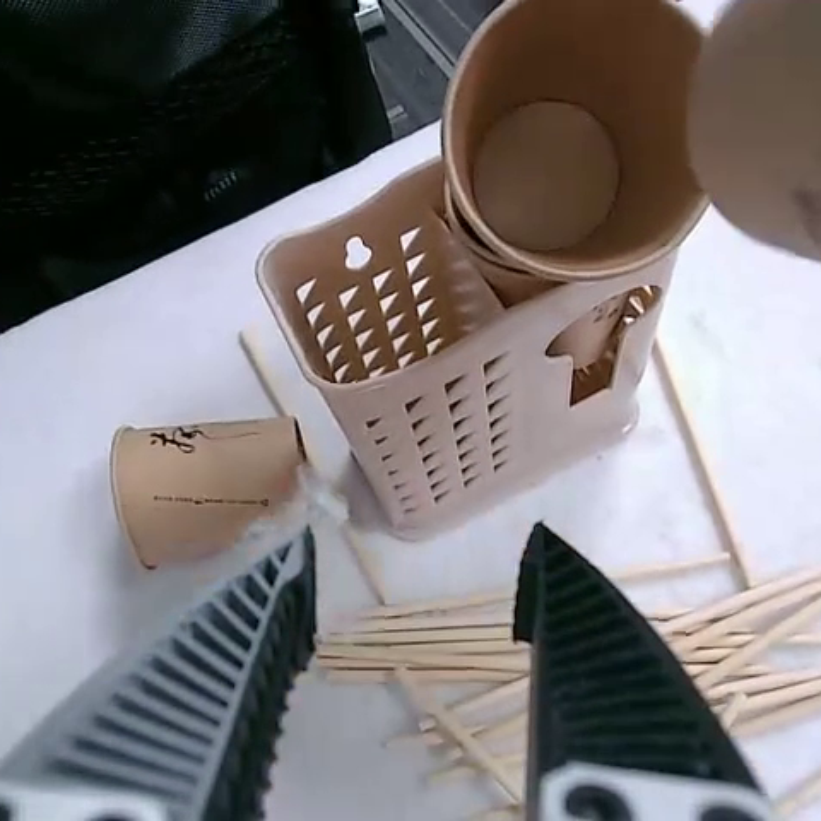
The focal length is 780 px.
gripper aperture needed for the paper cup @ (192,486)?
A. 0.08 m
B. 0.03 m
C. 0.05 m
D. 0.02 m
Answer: A
